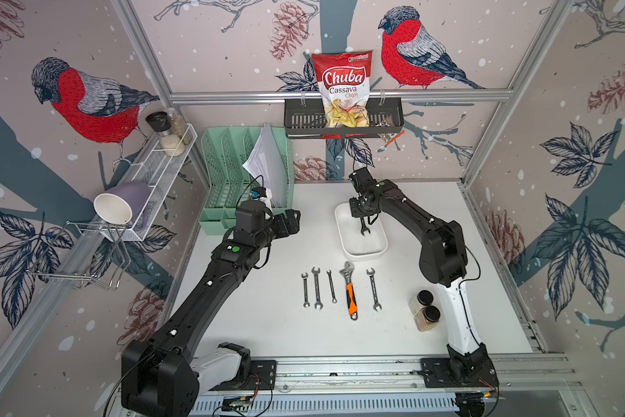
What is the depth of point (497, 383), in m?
0.735
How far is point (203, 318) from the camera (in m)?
0.537
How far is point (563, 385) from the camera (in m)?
0.732
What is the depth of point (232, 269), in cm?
53.3
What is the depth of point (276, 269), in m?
0.952
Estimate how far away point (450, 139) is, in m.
1.140
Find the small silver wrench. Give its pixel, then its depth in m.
(306, 304), 0.875 m
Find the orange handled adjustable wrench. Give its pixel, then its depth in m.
(353, 311), 0.858 m
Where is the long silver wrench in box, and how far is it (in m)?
(377, 305), 0.871 m
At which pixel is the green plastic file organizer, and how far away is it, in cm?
(225, 151), 104.3 cm
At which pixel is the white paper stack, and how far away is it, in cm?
(267, 160), 95.6 cm
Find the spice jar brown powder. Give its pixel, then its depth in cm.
(426, 318), 75.5 cm
